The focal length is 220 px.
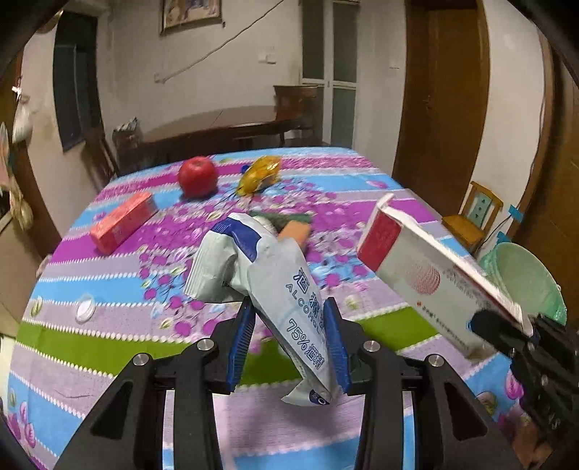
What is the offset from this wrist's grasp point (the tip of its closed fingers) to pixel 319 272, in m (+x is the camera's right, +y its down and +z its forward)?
(0.034, -0.004, 0.119)

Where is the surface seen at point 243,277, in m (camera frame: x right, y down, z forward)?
(-0.021, 0.014, 0.101)

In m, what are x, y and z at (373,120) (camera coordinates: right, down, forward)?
(0.911, -1.356, 2.009)

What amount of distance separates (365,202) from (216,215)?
0.252m

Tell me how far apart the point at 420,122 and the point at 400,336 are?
213.9cm

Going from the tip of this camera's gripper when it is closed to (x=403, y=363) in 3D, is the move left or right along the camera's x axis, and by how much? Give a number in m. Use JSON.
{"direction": "right", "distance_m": 0.042}

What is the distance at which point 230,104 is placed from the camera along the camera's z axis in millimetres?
1733

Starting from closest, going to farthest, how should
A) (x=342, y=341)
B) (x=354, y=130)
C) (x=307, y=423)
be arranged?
(x=342, y=341)
(x=307, y=423)
(x=354, y=130)

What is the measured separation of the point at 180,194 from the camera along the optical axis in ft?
1.313

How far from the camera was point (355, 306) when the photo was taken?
213 mm

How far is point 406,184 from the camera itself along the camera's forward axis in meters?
1.982

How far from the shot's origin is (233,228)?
0.361 feet

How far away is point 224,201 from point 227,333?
321 millimetres

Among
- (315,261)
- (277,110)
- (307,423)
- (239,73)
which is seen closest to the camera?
(307,423)

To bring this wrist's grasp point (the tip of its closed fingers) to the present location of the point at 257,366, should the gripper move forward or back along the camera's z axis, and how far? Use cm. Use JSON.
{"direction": "forward", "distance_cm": 3.6}

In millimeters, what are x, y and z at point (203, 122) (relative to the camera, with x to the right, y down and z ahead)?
(-520, -749, 1133)

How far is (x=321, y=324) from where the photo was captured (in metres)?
0.110

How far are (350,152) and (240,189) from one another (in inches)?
14.85

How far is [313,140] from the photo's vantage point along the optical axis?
1.924m

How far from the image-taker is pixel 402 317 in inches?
7.80

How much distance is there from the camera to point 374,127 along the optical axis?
2026mm

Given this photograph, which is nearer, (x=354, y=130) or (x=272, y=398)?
(x=272, y=398)

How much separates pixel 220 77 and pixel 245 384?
225.1cm

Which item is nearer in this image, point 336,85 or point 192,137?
point 192,137

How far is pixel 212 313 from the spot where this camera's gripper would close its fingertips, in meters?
0.114

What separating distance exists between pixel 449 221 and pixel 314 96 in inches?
60.61

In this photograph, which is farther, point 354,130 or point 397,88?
point 354,130
